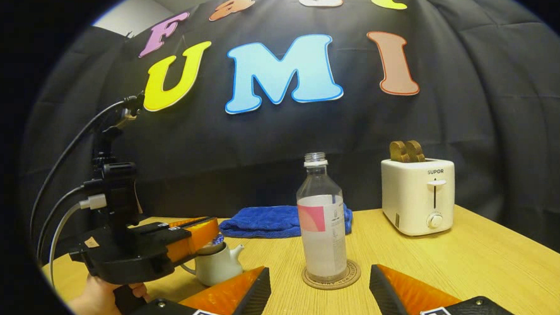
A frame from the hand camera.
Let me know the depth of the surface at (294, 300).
roughly 19.0 cm
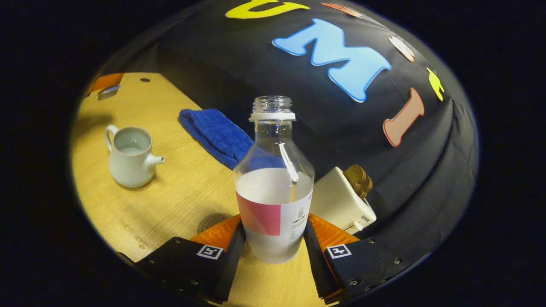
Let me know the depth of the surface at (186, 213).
roughly 15.1 cm
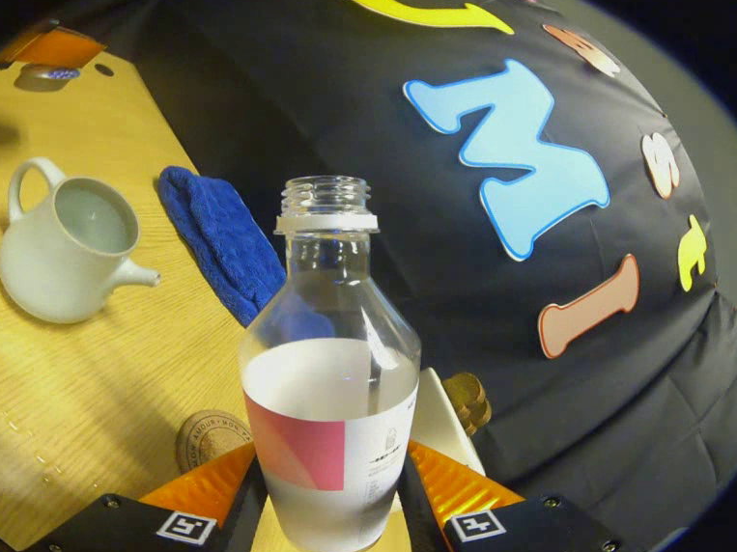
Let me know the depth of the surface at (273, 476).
roughly 7.9 cm
